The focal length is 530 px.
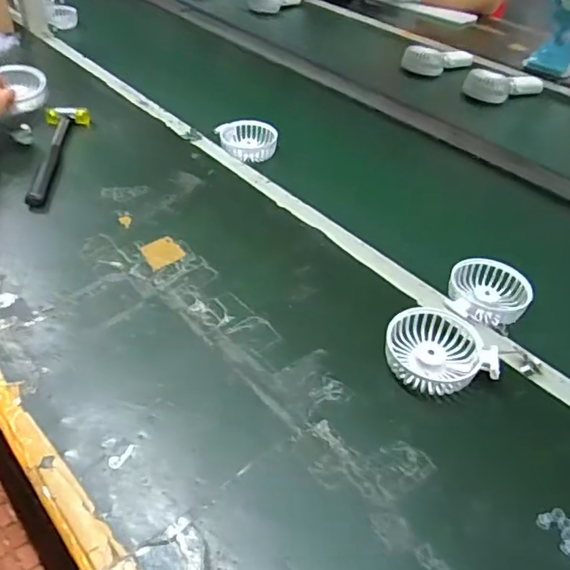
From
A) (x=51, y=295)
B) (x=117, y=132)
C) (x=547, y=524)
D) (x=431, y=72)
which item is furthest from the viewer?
(x=431, y=72)

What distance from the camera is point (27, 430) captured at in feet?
1.51

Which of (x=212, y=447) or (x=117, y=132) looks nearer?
(x=212, y=447)

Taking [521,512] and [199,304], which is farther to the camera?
[199,304]

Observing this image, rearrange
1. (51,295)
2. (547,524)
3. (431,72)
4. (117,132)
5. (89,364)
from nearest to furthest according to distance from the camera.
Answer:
(547,524), (89,364), (51,295), (117,132), (431,72)

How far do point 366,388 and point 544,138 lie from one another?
0.92 meters

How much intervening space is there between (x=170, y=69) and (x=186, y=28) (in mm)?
198

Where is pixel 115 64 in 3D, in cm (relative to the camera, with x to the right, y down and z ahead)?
(-77.2, -100.7, 243.9)

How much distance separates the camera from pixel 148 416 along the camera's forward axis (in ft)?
1.58

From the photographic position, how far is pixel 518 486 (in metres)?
0.44

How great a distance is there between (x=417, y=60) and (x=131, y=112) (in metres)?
0.66

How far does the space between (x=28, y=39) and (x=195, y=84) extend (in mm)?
1392

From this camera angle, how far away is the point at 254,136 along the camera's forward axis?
0.85m

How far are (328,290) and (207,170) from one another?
0.917 ft

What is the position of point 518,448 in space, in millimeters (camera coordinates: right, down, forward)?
(199, 139, 454)

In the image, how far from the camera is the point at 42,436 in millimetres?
457

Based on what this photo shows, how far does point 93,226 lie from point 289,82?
1741 millimetres

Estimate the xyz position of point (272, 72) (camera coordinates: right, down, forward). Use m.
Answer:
(-0.054, -0.904, 2.280)

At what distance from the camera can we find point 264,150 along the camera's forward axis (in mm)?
843

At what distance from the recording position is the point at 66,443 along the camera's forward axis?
0.46m

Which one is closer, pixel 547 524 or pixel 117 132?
pixel 547 524

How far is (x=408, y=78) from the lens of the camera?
123.9 cm

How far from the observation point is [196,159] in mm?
783
